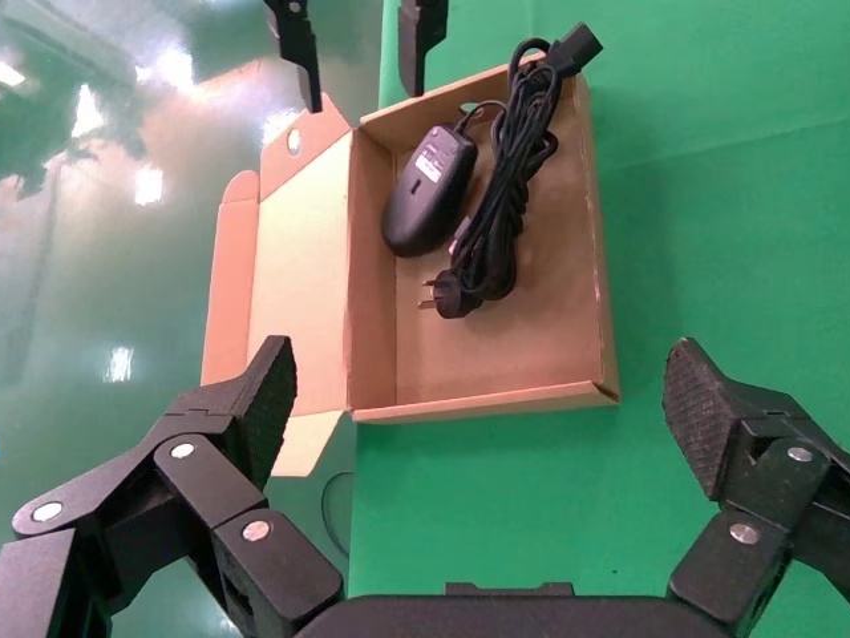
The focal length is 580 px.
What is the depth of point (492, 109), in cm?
42.9
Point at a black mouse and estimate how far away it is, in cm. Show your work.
Pixel: (428, 186)
Edge pixels: (407, 257), (455, 126)
Size in pixels = sqrt((455 - 407)^2 + (257 - 126)^2) = 140 px
True size ≈ 10.1 cm
Distance from the camera = focal length * true size / size in pixels = 580 * 10.1 / 140 = 41.8 cm
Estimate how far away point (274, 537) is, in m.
0.087
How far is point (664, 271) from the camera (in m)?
0.370
